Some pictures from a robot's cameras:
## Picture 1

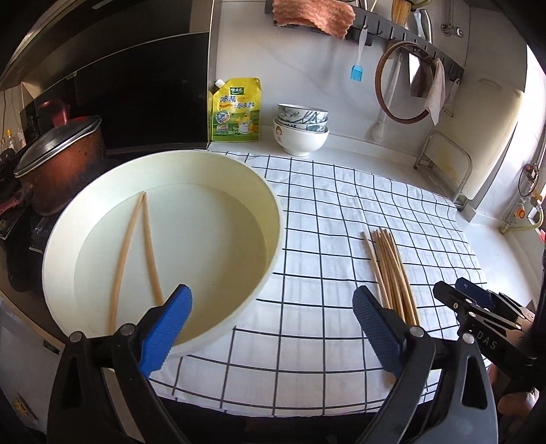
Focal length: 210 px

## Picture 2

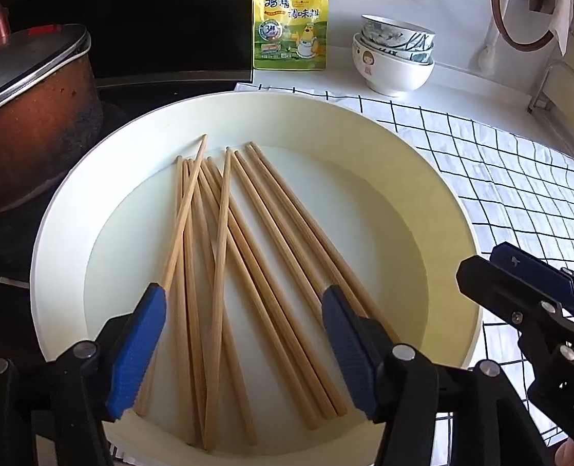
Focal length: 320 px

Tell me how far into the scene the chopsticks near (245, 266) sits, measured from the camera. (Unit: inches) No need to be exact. 9 inches.
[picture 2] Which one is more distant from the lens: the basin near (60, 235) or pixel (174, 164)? Pixel (174, 164).
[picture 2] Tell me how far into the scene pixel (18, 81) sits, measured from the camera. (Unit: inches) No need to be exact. 5 inches.
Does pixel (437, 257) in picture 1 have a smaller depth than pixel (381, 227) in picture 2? No.
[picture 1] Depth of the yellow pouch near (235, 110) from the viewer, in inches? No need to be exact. 18 inches.
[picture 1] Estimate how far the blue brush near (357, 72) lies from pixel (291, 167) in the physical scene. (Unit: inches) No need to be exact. 12 inches.
